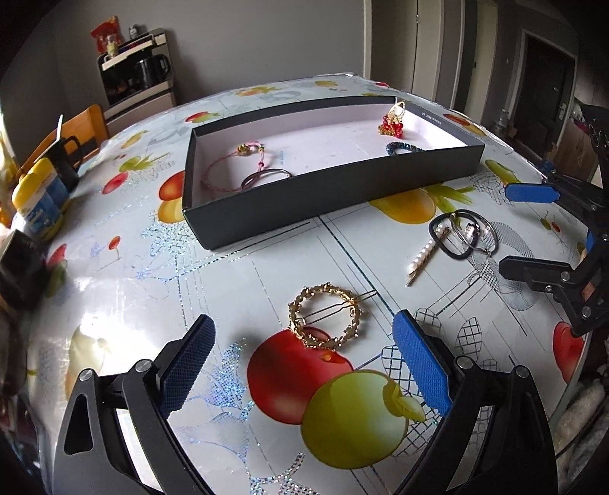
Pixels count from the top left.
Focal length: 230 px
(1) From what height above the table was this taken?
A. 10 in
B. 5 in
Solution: B
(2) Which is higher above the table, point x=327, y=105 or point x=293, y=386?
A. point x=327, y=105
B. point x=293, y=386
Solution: A
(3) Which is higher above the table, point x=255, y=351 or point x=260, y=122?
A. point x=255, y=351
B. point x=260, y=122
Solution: B
